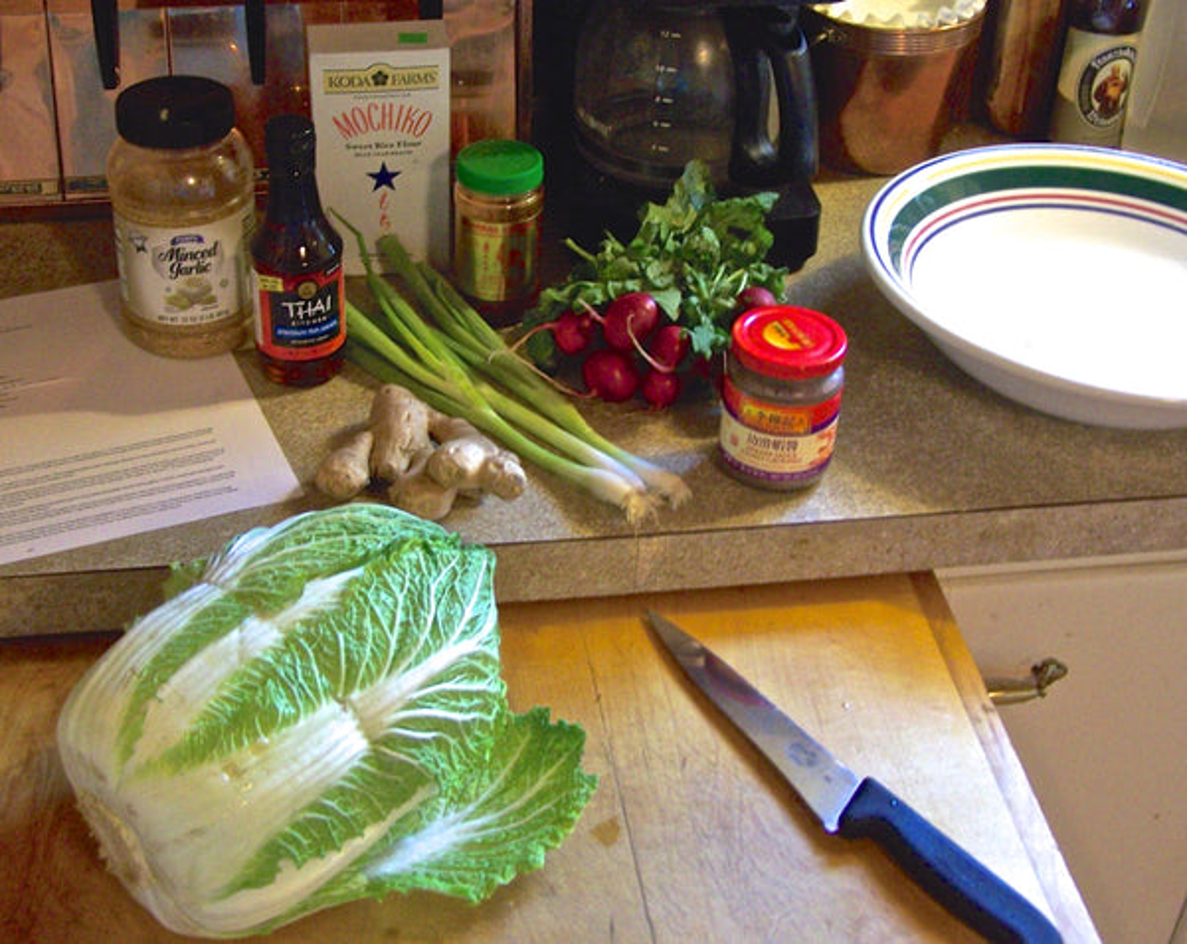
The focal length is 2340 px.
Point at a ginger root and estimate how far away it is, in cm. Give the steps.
Location: (420, 458)
Opposite edges: (335, 450), (523, 470)
Size in pixels = √((523 - 335)² + (470 - 450)²) = 189 px
True size ≈ 11.1 cm
Distance = focal length × true size / size in pixels = 2340 × 11.1 / 189 = 137.4 cm
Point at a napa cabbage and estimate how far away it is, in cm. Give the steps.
Location: (315, 731)
Opposite edges: (66, 766), (576, 727)
Size in pixels = √((576 - 66)² + (766 - 727)²) = 511 px
True size ≈ 26.4 cm
Distance = focal length × true size / size in pixels = 2340 × 26.4 / 511 = 120.9 cm
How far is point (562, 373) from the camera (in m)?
1.500
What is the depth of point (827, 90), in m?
1.689
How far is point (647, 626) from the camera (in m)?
1.398
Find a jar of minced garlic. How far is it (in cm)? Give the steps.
Location: (182, 216)
Opposite edges: (173, 76), (192, 357)
Size in pixels = √((192 - 173)² + (357 - 76)²) = 282 px
True size ≈ 17.3 cm
Distance = focal length × true size / size in pixels = 2340 × 17.3 / 282 = 143.6 cm
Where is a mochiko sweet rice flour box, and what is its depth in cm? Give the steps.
Location: (384, 133)
Opposite edges: (370, 24), (384, 270)
Size in pixels = √((384 - 370)² + (270 - 24)²) = 246 px
True size ≈ 15.9 cm
Distance = focal length × true size / size in pixels = 2340 × 15.9 / 246 = 151.2 cm
